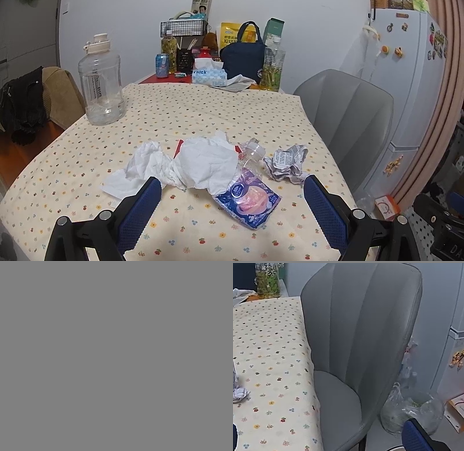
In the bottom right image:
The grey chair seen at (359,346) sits 710 mm from the camera.
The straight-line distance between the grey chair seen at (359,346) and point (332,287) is 244 mm.
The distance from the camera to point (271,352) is 400 mm.
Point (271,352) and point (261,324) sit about 154 mm from each other.
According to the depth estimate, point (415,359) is 1277 mm from the camera.
